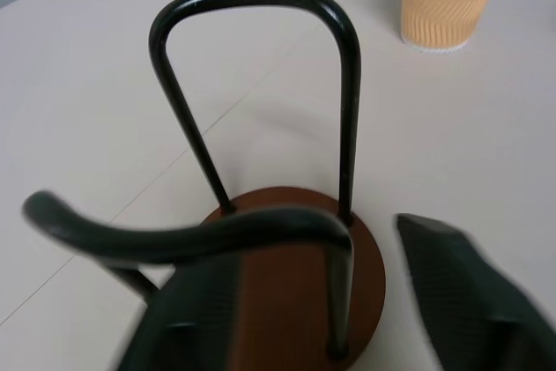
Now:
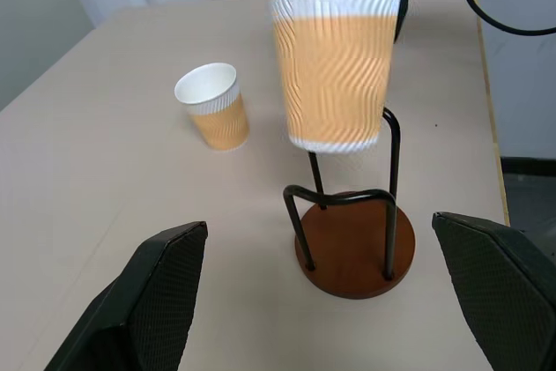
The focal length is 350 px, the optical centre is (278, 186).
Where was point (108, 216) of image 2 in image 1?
[230, 108]
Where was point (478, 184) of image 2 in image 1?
out of view
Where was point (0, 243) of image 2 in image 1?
[84, 99]
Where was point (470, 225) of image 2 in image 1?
on the gripper
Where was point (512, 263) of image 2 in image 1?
on the gripper
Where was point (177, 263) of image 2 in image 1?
on the gripper
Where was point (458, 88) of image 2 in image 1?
out of view
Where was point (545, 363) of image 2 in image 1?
on the gripper
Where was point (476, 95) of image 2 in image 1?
out of view
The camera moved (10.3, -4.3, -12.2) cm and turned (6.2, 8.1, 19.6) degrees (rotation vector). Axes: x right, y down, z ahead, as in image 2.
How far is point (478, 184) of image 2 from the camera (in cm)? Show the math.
In image 1: out of view, so can't triangulate
Depth by eye ≈ 32.0 cm
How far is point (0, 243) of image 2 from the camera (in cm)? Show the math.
In image 1: (84, 99)
Lens distortion: too large to triangulate
Depth by eye ≈ 39.9 cm
